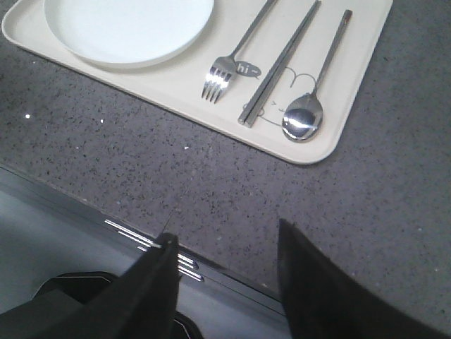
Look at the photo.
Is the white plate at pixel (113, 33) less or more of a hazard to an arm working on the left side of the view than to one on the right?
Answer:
More
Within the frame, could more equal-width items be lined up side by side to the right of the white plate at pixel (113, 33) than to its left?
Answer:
Yes
